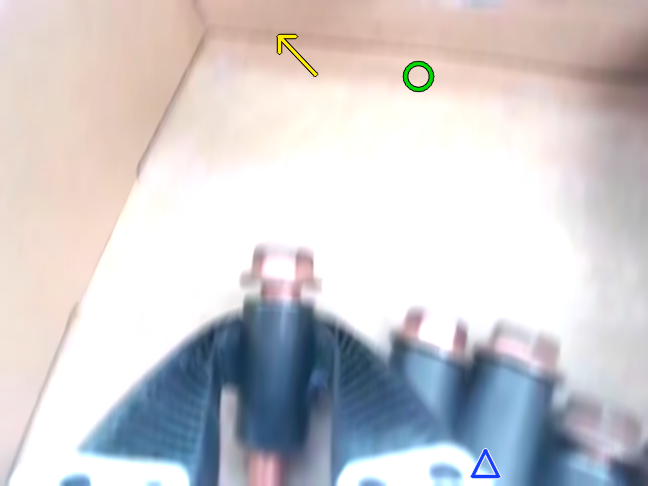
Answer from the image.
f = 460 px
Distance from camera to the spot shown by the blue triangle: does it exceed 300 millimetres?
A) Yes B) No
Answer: B) No
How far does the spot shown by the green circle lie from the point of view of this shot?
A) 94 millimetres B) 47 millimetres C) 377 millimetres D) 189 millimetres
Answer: D) 189 millimetres
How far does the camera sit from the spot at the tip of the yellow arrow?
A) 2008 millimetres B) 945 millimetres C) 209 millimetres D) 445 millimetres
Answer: C) 209 millimetres
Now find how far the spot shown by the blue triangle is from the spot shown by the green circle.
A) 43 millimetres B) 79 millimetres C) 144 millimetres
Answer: C) 144 millimetres
